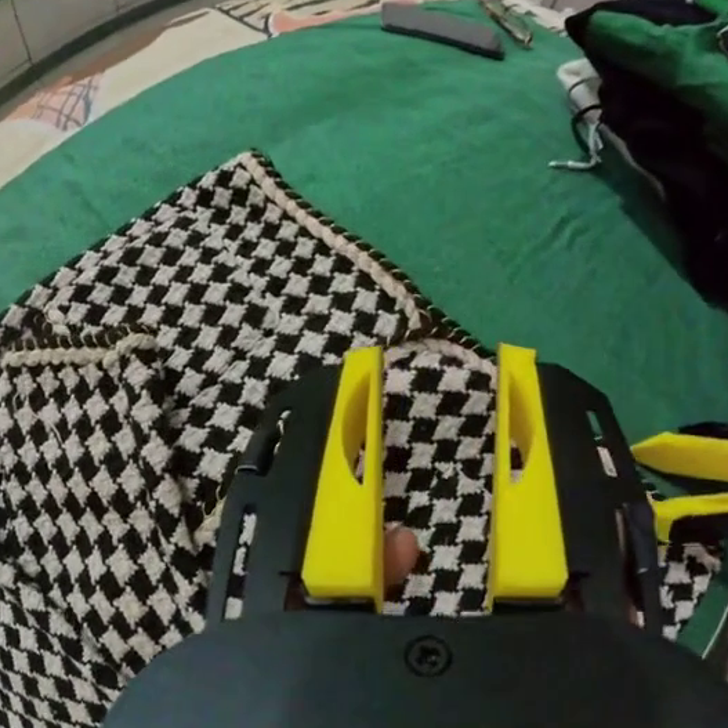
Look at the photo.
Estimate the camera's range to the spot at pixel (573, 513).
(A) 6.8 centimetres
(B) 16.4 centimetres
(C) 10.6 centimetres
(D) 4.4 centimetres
(A) 6.8 centimetres
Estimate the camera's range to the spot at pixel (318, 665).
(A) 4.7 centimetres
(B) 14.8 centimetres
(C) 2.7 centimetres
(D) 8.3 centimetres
(A) 4.7 centimetres
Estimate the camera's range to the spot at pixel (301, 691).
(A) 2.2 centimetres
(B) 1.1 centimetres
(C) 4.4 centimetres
(C) 4.4 centimetres
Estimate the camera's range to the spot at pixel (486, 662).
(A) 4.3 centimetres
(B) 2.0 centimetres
(A) 4.3 centimetres
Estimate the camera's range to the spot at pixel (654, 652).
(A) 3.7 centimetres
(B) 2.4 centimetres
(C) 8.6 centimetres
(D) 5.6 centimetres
(A) 3.7 centimetres
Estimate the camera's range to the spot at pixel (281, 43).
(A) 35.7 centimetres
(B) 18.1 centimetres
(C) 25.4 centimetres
(A) 35.7 centimetres
